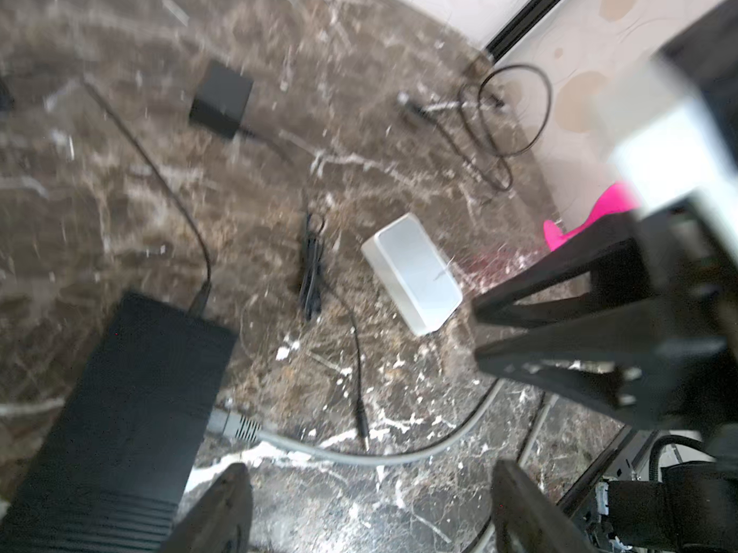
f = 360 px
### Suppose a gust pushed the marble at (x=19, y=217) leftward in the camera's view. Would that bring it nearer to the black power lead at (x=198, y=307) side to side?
No

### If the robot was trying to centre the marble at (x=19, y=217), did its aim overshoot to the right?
Yes

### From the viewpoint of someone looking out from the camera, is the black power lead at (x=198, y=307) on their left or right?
Left

